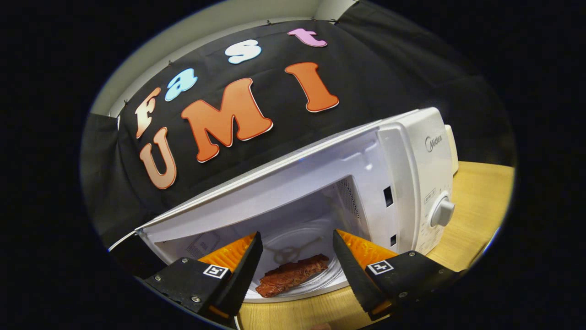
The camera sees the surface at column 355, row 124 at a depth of 56.3 cm.
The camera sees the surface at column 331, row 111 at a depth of 54.8 cm.
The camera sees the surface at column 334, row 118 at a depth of 55.1 cm.
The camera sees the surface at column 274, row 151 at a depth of 54.1 cm.
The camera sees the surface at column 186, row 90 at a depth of 46.9 cm.
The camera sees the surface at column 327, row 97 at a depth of 53.9 cm.
